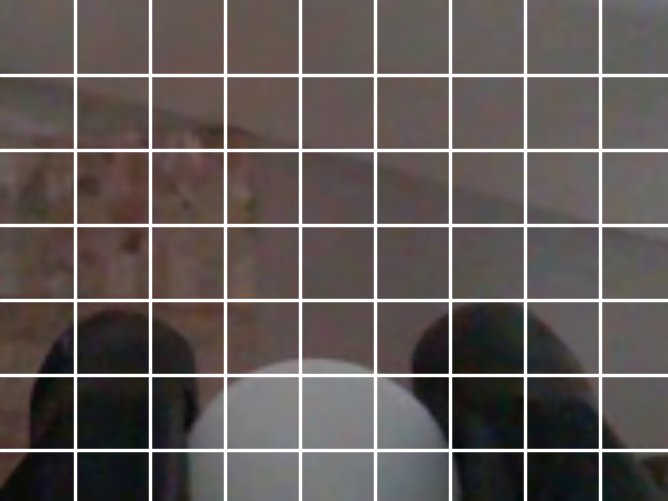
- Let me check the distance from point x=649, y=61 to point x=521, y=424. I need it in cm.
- 23.3 cm
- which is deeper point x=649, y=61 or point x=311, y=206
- Point x=311, y=206
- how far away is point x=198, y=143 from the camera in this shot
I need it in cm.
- 66.8 cm
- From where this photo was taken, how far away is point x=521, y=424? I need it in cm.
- 7.4 cm
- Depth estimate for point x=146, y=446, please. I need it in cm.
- 6.7 cm
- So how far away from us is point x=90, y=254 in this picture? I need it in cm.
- 67.5 cm
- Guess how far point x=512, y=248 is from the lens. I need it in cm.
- 62.5 cm
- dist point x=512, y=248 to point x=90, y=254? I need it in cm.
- 31.7 cm
